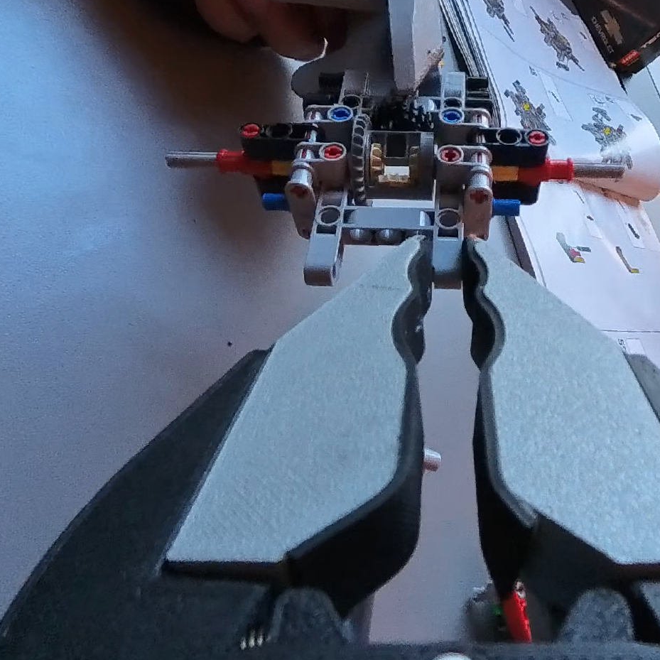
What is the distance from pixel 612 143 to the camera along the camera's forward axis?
40.8 cm

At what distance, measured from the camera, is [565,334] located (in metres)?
0.093

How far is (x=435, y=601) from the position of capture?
0.220 meters

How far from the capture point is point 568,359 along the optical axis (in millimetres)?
88

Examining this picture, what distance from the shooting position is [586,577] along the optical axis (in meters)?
0.061

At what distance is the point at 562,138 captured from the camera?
39.2 cm

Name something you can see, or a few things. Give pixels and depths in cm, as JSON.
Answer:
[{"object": "small brick axle assembly", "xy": [392, 165], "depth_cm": 16.3}]

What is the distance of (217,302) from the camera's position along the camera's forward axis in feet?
0.741

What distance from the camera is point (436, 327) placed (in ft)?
0.905
